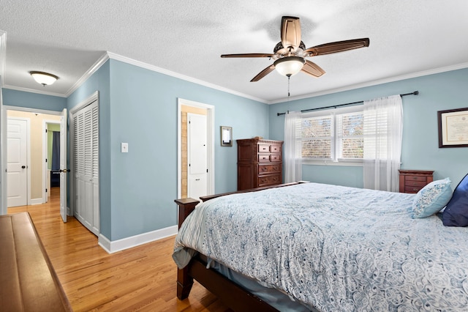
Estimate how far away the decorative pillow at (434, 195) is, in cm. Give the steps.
Edge pixels: (411, 213), (451, 186)
Actual size ≈ 30.6 cm
Size in pixels = sqrt((451 - 411)^2 + (213 - 186)^2) = 48 px
Focal length ≈ 230 px
Depth = focal length * actual size / size in pixels = 230 * 30.6 / 48 = 146.6 cm
